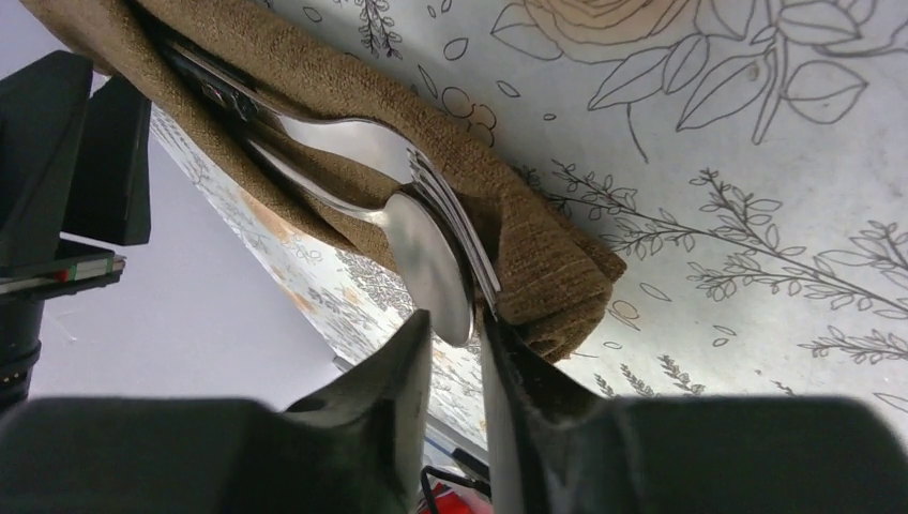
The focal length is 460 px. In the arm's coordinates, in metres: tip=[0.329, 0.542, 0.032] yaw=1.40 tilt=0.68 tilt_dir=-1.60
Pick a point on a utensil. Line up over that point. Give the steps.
Utensil: pixel (429, 262)
Spot straight below the gripper: (455, 319)
Error right in the picture ≈ -0.011 m
Error up in the picture ≈ 0.019 m
Picture right, in the arm's axes = (cos(yaw), sin(yaw)) = (cos(1.40), sin(1.40)) = (0.170, 0.985)
Picture up, in the arm's axes = (-sin(yaw), cos(yaw)) = (-0.985, 0.170)
Move = error right × picture right + error up × picture up = -0.011 × (0.170, 0.985) + 0.019 × (-0.985, 0.170) = (-0.021, -0.008) m
Goal = tip + move = (0.329, 0.542) + (-0.021, -0.008) = (0.308, 0.534) m
Distance to move = √((-0.021)² + (-0.008)²) = 0.022 m
Lined up before the move (within 0.02 m)? 0.022 ≥ 0.02, so no
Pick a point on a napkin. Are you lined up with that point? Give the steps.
Napkin: pixel (559, 272)
Spot straight below the gripper: (455, 319)
Error right in the picture ≈ 0.026 m
Error up in the picture ≈ 0.043 m
Picture right, in the arm's axes = (cos(yaw), sin(yaw)) = (cos(1.40), sin(1.40)) = (0.170, 0.985)
Picture up, in the arm's axes = (-sin(yaw), cos(yaw)) = (-0.985, 0.170)
Move = error right × picture right + error up × picture up = 0.026 × (0.170, 0.985) + 0.043 × (-0.985, 0.170) = (-0.038, 0.033) m
Goal = tip + move = (0.329, 0.542) + (-0.038, 0.033) = (0.291, 0.575) m
Distance to move = √((-0.038)² + 0.033²) = 0.050 m
Lined up (within 0.02 m)? 0.050 ≥ 0.02, so no
